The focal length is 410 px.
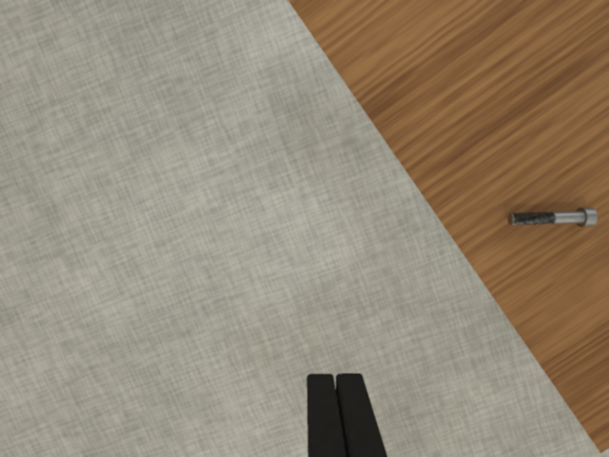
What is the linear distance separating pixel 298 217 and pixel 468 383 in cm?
16.2

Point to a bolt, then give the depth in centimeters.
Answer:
(556,217), 25.4 centimeters

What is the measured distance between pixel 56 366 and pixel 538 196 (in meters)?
0.338

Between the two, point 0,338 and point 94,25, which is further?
point 0,338

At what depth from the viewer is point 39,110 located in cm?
25.7

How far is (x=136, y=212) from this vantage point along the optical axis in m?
0.265

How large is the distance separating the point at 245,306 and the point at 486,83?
0.208 meters

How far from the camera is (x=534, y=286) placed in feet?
0.886

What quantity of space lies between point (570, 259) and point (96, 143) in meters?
0.313

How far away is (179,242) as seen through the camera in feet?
0.877

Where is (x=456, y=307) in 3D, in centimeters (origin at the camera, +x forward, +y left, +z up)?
(27.2, -10.1, -5.2)

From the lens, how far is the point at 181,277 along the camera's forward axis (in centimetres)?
27.0

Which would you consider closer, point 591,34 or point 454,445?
point 591,34

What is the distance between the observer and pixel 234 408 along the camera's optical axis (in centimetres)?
28.2

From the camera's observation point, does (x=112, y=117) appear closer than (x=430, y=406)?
Yes

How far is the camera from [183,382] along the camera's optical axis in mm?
280

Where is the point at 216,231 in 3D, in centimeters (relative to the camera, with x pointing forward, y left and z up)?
(26.6, 5.7, -0.2)

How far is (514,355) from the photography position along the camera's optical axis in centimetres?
27.6
